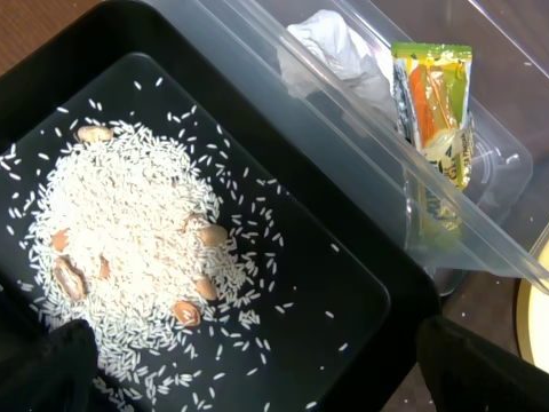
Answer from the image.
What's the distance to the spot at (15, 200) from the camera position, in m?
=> Roughly 0.213 metres.
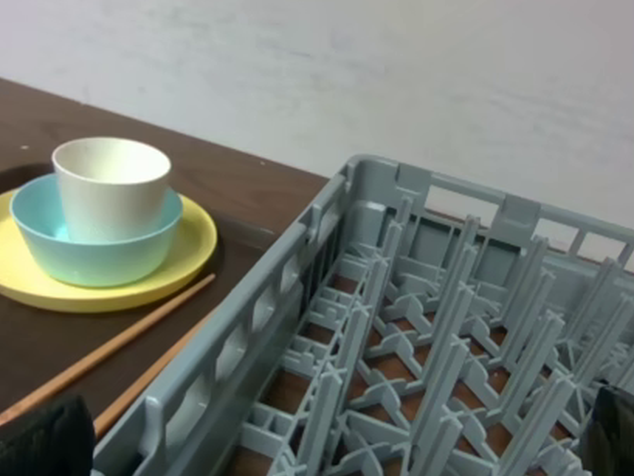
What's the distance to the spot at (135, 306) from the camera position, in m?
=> Roughly 0.359 metres.
